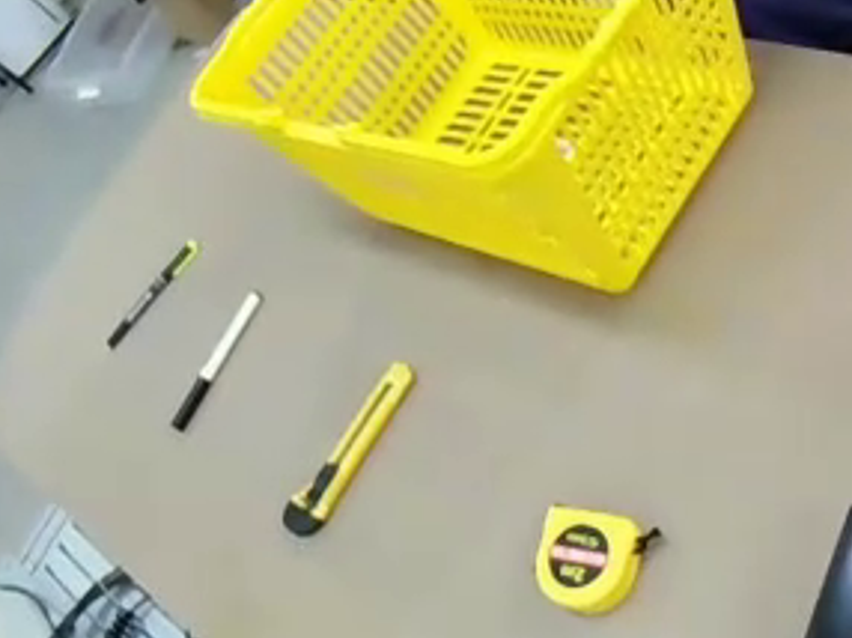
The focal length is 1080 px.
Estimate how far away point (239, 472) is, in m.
0.833
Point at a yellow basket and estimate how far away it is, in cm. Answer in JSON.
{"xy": [490, 52], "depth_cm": 88.0}
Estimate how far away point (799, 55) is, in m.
0.729
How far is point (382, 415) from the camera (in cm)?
77.1
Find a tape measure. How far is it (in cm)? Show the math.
Position in the image: (585, 567)
Edges: (579, 613), (607, 512)
Span in the image = √((607 − 579)² + (613 − 512)²) = 105 px
Real span ≈ 6.1 cm
Depth = focal length × real span / span in the image = 1080 × 6.1 / 105 = 62.7 cm
